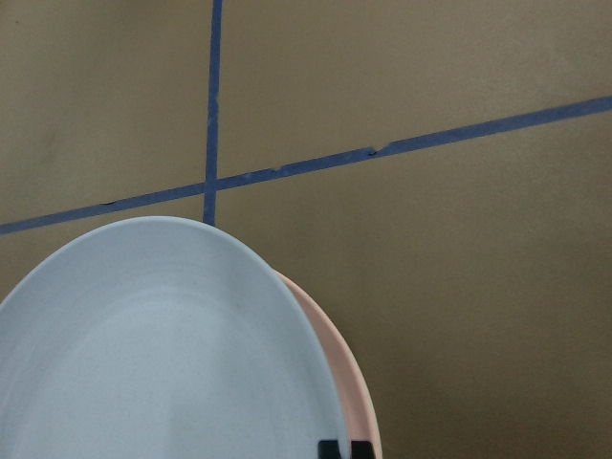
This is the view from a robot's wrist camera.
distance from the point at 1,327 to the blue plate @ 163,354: 84 millimetres
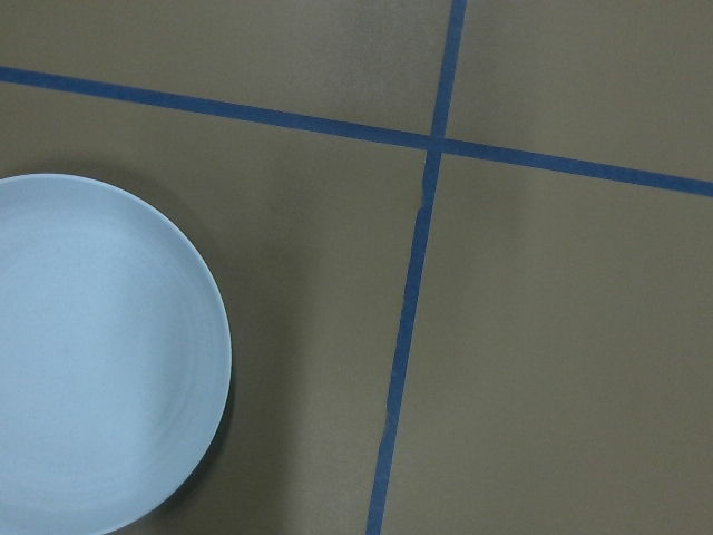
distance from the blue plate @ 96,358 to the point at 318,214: 175 millimetres
